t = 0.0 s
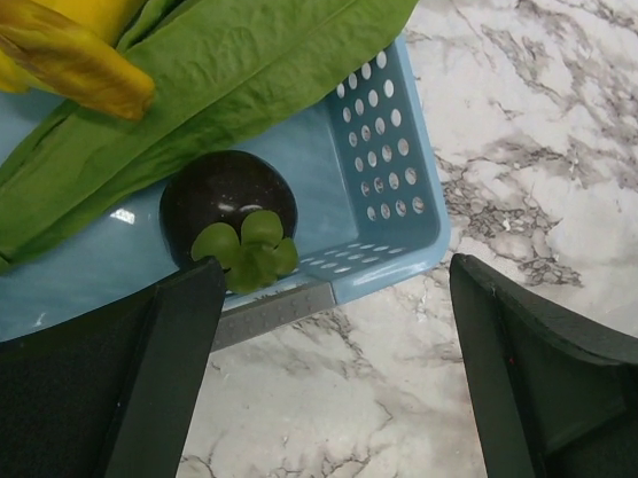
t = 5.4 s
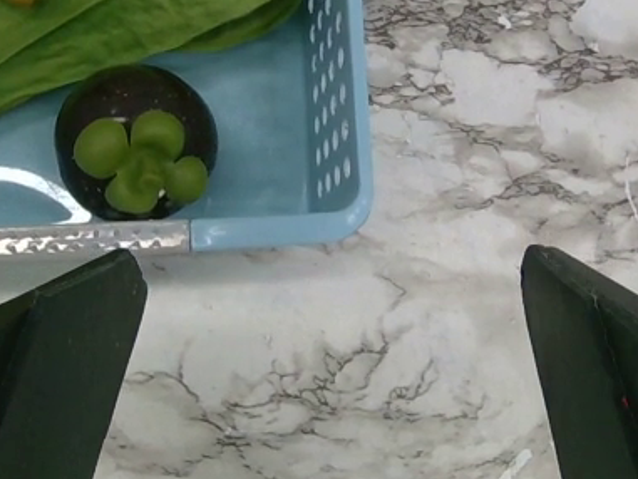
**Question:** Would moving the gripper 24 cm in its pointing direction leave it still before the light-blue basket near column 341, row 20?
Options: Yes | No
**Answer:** No

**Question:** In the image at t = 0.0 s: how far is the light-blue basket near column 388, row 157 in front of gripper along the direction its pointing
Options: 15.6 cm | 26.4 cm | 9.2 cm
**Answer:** 9.2 cm

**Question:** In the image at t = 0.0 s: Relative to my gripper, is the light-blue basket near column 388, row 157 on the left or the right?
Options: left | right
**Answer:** right

